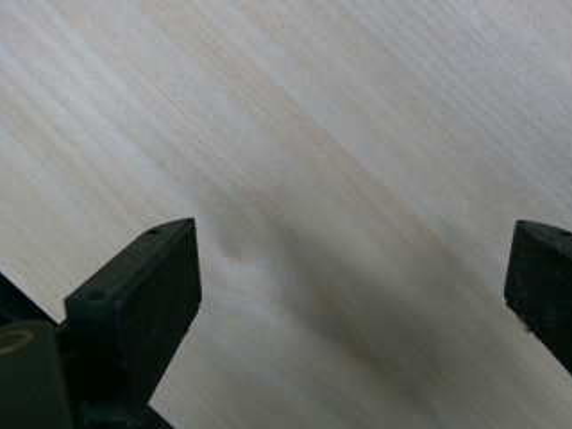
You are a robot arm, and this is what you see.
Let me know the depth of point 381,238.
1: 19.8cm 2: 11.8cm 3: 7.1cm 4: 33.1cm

2

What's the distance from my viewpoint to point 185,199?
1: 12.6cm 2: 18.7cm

1

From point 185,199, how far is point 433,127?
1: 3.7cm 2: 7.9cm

2

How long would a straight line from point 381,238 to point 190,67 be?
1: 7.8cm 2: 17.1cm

1

